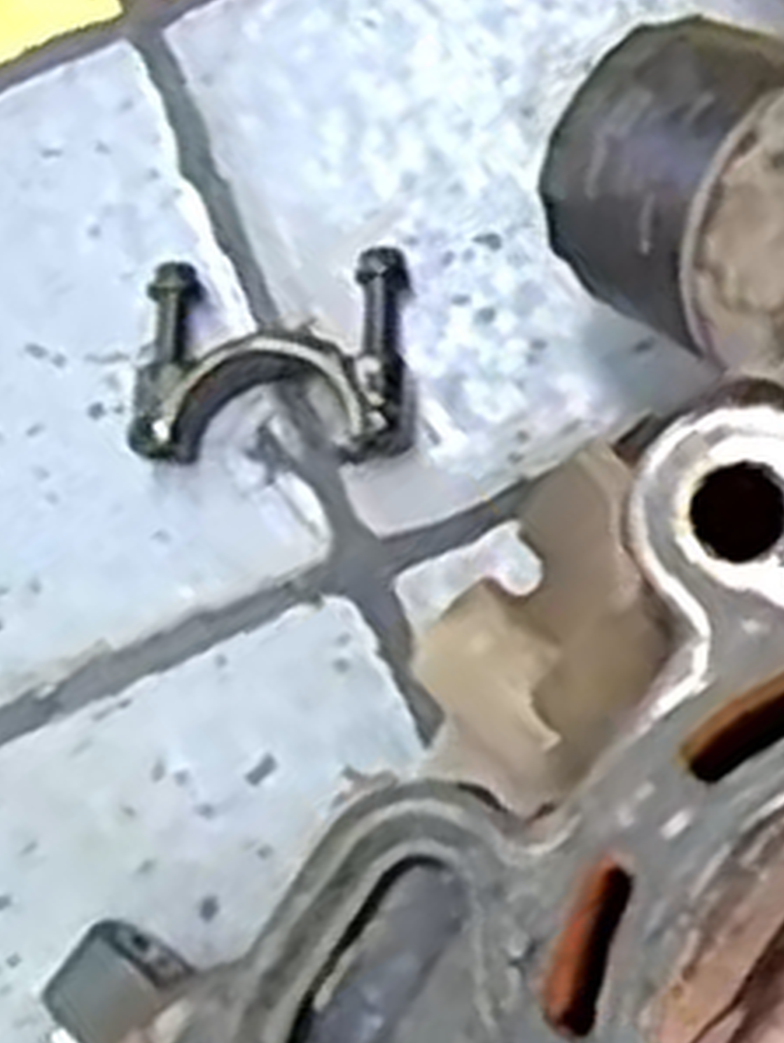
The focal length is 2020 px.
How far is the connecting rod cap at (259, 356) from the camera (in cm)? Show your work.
Edge pixels: (135, 376), (407, 376)
Physical size: about 6.5 cm
Size in the image = 407 - 135 = 272 px
Distance = focal length * physical size / size in the image = 2020 * 6.5 / 272 = 48.3 cm
